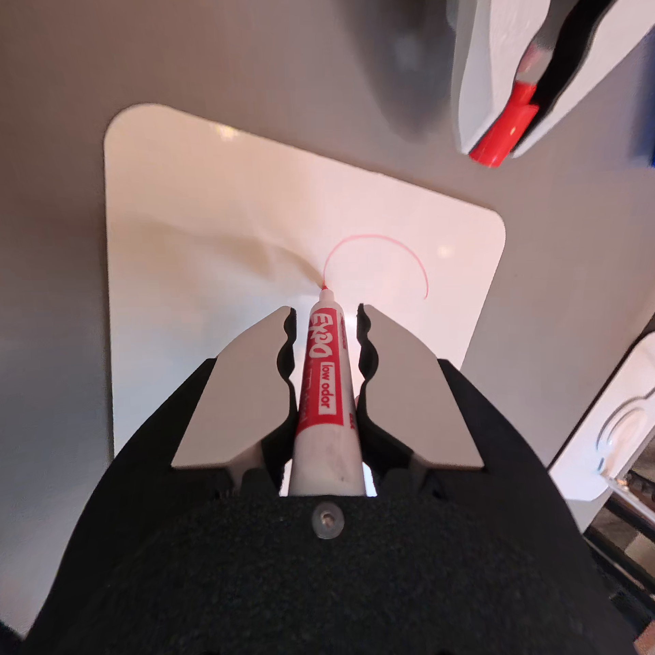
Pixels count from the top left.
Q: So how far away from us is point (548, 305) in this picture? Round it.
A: approx. 23 centimeters
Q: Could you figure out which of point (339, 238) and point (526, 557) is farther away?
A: point (339, 238)
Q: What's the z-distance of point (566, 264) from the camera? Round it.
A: approx. 22 centimeters
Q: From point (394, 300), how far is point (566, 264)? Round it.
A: approx. 16 centimeters
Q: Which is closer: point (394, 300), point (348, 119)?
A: point (348, 119)
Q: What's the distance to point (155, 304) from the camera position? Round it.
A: approx. 14 centimeters
